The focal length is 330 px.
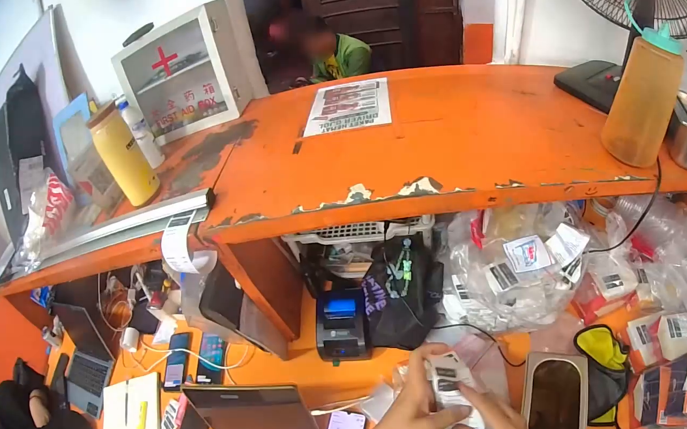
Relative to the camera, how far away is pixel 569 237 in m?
0.447

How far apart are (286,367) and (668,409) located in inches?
31.52

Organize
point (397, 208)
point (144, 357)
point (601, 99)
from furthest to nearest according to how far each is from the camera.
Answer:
point (144, 357) → point (601, 99) → point (397, 208)

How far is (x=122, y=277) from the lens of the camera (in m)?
1.053

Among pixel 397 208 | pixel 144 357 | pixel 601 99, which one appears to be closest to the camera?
pixel 397 208

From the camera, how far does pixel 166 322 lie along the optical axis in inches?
34.78

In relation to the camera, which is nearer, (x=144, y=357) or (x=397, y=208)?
(x=397, y=208)

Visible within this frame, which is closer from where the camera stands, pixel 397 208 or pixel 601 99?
pixel 397 208

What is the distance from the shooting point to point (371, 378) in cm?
62.1

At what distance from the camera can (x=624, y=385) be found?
0.399 m

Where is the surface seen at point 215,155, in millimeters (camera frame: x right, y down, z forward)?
(-250, -118, 597)

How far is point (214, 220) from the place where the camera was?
45.2 cm

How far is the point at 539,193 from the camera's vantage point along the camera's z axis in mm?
370

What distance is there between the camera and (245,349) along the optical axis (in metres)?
0.729

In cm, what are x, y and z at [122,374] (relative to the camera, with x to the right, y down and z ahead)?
(-73.3, 44.2, 77.5)

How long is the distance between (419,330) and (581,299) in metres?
0.366

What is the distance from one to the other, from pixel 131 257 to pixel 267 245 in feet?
1.081

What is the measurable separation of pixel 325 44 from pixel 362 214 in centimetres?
211.4

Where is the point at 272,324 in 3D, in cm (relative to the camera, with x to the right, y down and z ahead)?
(-16.0, 23.1, 67.7)

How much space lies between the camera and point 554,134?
43.2cm

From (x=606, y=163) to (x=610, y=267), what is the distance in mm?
281

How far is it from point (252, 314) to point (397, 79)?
1.835 ft
